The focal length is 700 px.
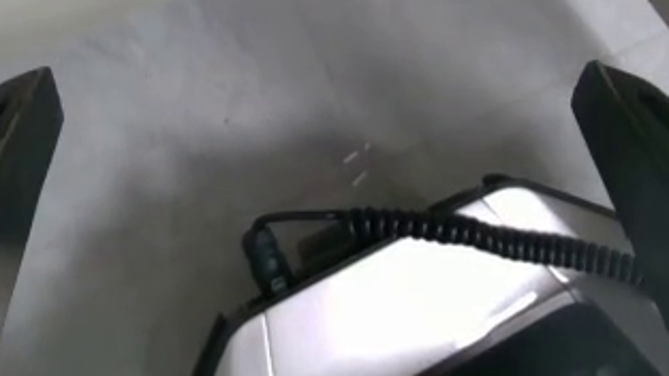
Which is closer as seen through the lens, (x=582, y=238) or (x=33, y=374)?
(x=582, y=238)

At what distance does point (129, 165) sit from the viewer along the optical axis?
0.692 metres

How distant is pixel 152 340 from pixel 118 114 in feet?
0.757

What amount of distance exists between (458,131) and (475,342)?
0.310m

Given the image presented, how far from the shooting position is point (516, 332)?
0.518m

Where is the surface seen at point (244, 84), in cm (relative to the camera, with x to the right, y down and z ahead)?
(-9.5, -10.9, 71.9)

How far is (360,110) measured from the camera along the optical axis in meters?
0.745

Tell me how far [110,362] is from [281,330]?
29.4 cm

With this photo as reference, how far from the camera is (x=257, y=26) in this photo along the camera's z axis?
28.42 inches

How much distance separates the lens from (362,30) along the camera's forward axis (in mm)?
746

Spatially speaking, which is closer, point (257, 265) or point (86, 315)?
point (257, 265)

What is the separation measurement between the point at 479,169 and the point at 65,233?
1.442ft

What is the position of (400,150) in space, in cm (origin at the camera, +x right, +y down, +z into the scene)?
(6.9, -4.1, 75.5)

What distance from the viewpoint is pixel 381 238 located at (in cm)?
49.5

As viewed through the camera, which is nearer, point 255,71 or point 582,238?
point 582,238

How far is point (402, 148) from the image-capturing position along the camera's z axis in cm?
75.6

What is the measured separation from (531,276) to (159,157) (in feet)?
1.240

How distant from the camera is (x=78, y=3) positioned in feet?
1.682

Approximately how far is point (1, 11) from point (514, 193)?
38.9cm

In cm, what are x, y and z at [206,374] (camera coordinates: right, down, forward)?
(-9.0, 12.8, 48.8)

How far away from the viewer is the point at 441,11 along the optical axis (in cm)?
76.6
